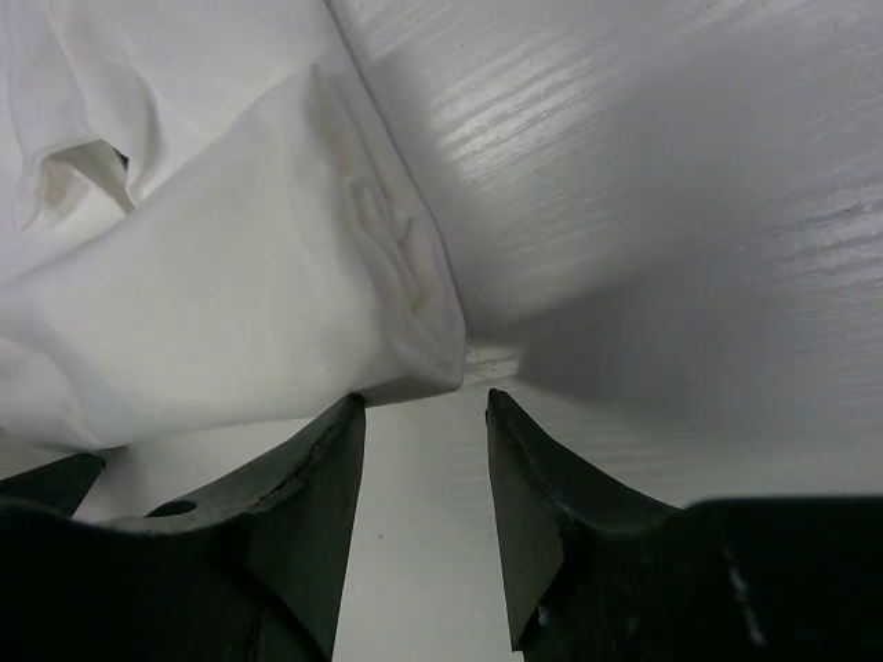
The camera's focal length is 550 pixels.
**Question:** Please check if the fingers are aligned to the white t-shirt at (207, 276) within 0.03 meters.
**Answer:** no

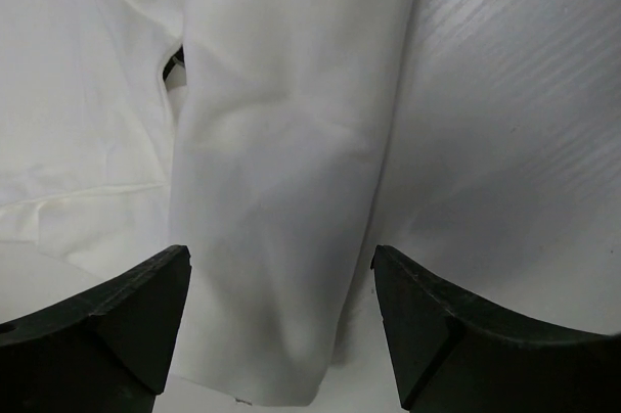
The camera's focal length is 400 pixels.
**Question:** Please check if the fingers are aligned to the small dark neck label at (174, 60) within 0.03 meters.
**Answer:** no

